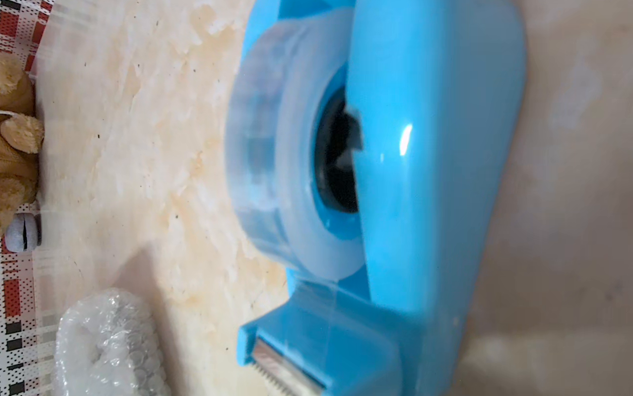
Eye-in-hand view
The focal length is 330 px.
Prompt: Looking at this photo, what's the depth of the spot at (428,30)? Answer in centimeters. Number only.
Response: 5.3

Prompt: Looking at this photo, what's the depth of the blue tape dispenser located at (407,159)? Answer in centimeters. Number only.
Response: 5.7

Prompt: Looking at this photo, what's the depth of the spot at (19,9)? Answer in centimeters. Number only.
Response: 56.3

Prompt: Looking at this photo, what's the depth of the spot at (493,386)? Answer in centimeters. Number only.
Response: 8.1

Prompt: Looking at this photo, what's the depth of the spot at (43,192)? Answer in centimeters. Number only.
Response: 54.7

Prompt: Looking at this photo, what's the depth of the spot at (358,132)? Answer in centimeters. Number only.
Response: 6.1

